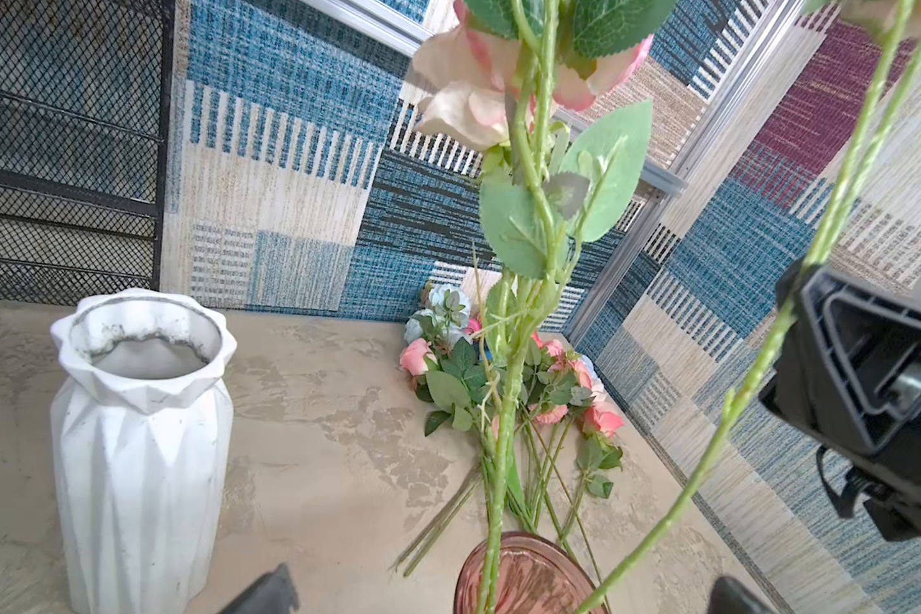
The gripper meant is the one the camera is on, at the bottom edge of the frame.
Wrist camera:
[INFO] the white faceted vase located at (x=143, y=411) fingertip range: 20.3 centimeters
